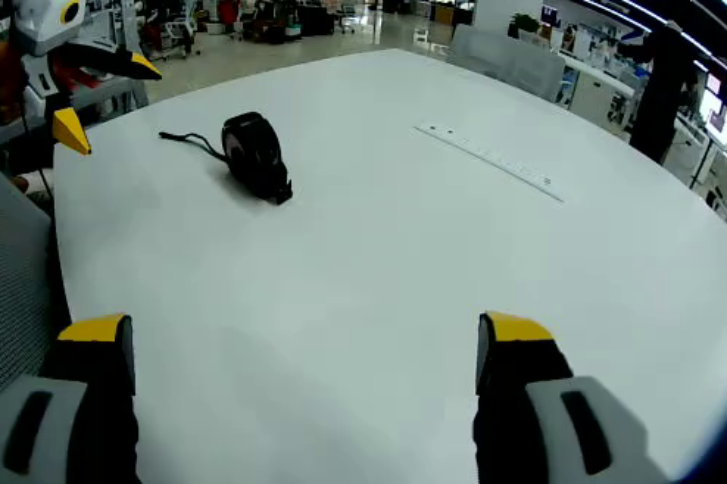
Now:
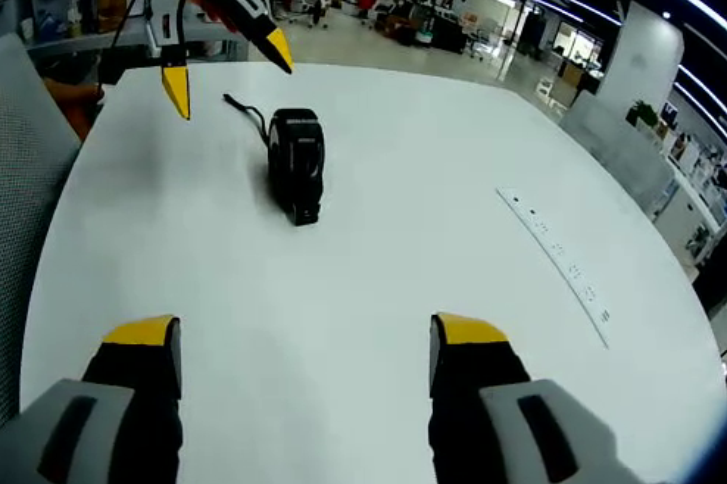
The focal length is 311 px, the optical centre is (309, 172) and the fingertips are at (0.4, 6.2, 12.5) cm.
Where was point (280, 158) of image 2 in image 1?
[246, 156]
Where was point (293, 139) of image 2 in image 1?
[252, 136]
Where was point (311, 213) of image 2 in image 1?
[285, 190]
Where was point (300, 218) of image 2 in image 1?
[279, 197]
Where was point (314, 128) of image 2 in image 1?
[264, 123]
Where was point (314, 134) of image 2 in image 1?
[266, 128]
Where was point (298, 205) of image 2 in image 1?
[273, 189]
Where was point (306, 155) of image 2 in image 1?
[268, 144]
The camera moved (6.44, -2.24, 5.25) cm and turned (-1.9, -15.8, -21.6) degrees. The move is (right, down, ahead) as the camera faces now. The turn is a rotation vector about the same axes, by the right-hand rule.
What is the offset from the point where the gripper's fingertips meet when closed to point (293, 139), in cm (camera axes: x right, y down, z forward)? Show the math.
In image 1: (252, 136)
Lens distortion: small
Without the rotation = (252, 136) rotated by (1.9, 15.8, 21.6) degrees = (356, 124)
Shift in x = 356 − 293 = 63 px
Pixels from centre = 356 − 309 = 47 px
Depth = (focal length × move right − pixels from centre × move ahead) / shift = (311 × 6.44 − 47 × 5.25) / 63 = (2002.84 − 246.75) / 63 = 1756.09 / 63 = 27.9 cm
Right of the camera = (x − centre x) × depth / focal length = (293 − 309) × 27.9 / 311 = -1.4 cm
Down from the camera = (y − centre y) × depth / focal length = (139 − 172) × 27.9 / 311 = -3.0 cm
Offset = (right, down, depth) − fingertips = (-1.4, -3.0, 27.9) − (0.4, 6.2, 12.5) = (-1.8, -9.2, 15.4) cm
Between the fingers? no
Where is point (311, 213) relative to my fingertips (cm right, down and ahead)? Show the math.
In image 1: (285, 190)
Lens distortion: small
Without the rotation = (285, 190) rotated by (1.9, 15.8, 21.6) degrees = (366, 186)
Shift in x = 366 − 311 = 55 px
Pixels from centre = 366 − 309 = 57 px
Depth = (focal length × move right − pixels from centre × move ahead) / shift = (311 × 6.44 − 57 × 5.25) / 55 = (2002.84 − 299.25) / 55 = 1703.59 / 55 = 31.0 cm
Right of the camera = (x − centre x) × depth / focal length = (311 − 309) × 31.0 / 311 = 0.2 cm
Down from the camera = (y − centre y) × depth / focal length = (213 − 172) × 31.0 / 311 = 4.1 cm
Offset = (right, down, depth) − fingertips = (0.2, 4.1, 31.0) − (0.4, 6.2, 12.5) = (-0.2, -2.1, 18.5) cm
Between the fingers? no
